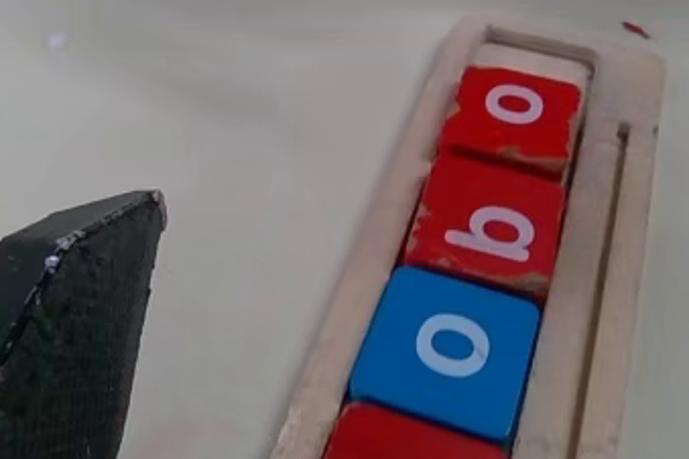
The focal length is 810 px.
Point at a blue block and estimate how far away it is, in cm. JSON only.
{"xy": [444, 358], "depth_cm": 15.1}
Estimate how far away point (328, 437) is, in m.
0.145
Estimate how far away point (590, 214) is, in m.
0.183
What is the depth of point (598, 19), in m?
0.237
